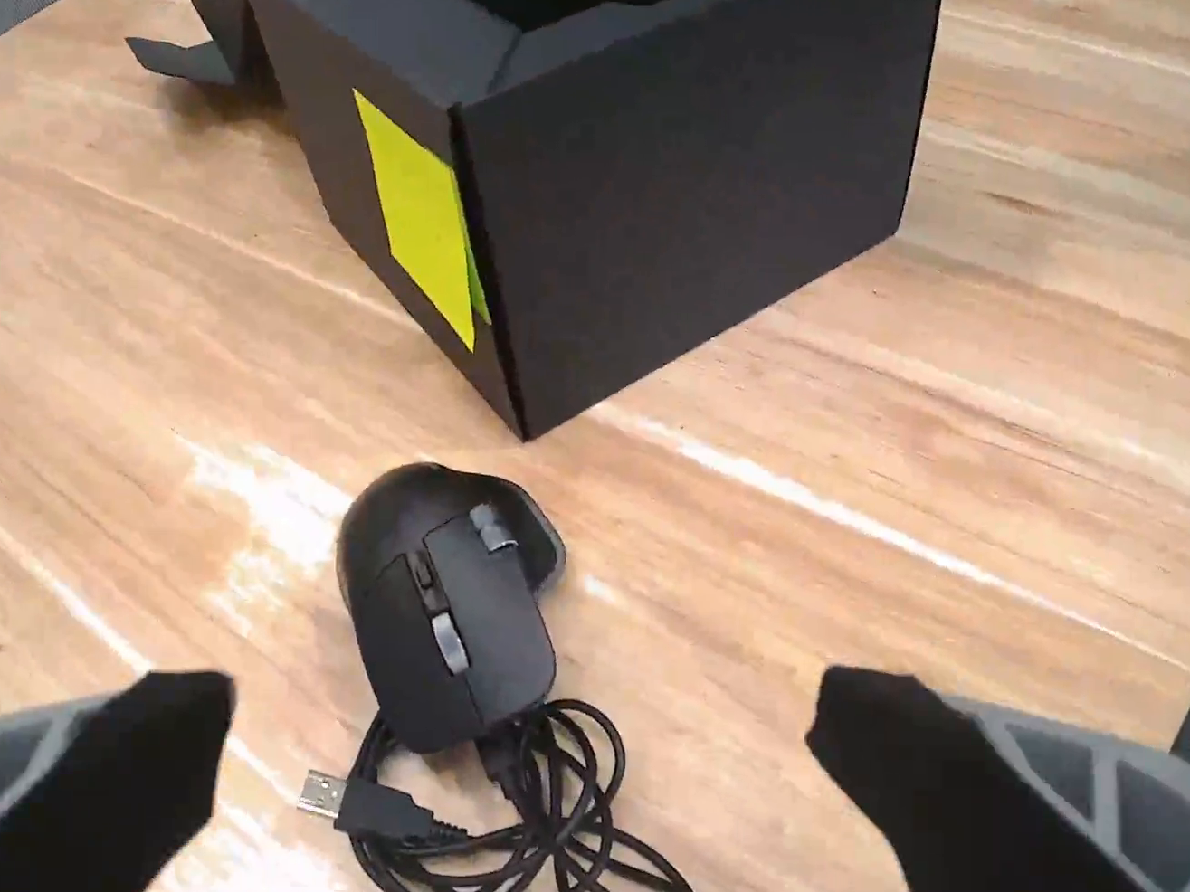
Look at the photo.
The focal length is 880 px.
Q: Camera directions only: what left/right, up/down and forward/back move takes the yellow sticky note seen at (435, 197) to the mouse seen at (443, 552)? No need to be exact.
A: Right 0.00 m, down 0.12 m, back 0.02 m.
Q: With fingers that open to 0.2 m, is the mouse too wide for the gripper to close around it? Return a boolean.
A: False
